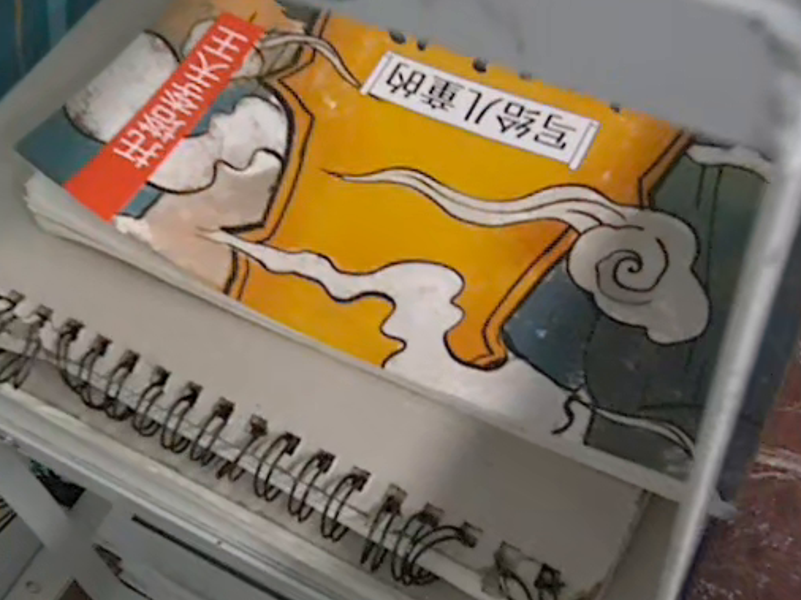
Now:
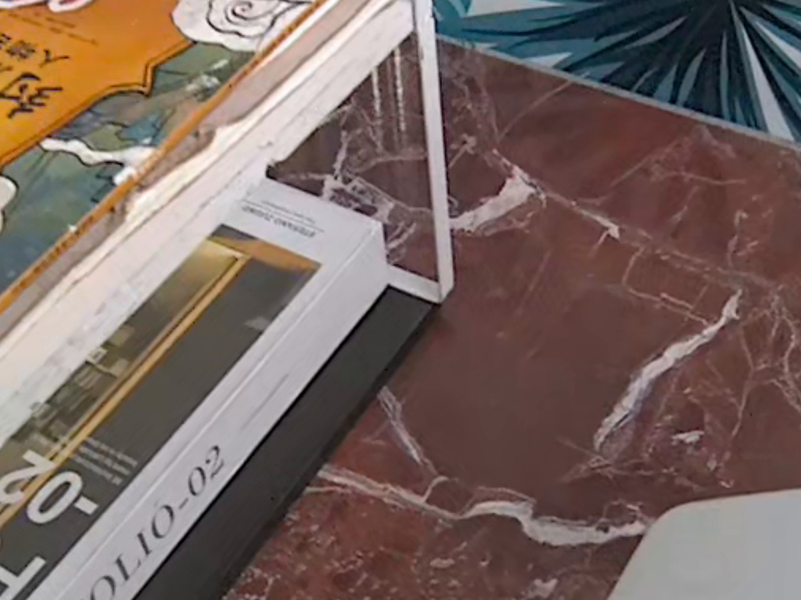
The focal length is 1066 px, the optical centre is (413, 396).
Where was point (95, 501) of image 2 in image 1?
hidden
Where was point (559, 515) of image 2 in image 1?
out of view
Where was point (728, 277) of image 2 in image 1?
out of view
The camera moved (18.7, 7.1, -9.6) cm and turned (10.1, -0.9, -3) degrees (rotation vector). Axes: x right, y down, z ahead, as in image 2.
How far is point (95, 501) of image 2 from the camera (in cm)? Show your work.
Match in image 1: hidden, so can't triangulate
Depth by eye ≈ 45.2 cm
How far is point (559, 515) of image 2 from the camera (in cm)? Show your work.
Match in image 1: out of view, so can't triangulate
Depth by eye ≈ 49.3 cm
